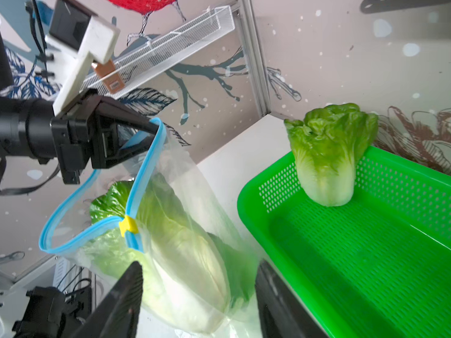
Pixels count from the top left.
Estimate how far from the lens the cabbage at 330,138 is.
Looks like 339 millimetres.
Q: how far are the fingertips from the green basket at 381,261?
approx 395 millimetres
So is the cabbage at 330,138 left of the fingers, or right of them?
Right for the cabbage at 330,138.
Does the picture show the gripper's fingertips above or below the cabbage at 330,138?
The gripper's fingertips appear below the cabbage at 330,138 in the picture.
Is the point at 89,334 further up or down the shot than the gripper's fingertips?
In the shot, the point at 89,334 appears further down.
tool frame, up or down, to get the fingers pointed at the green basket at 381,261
Move down.
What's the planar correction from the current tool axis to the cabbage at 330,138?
Go 219 millimetres right and 43 millimetres down.
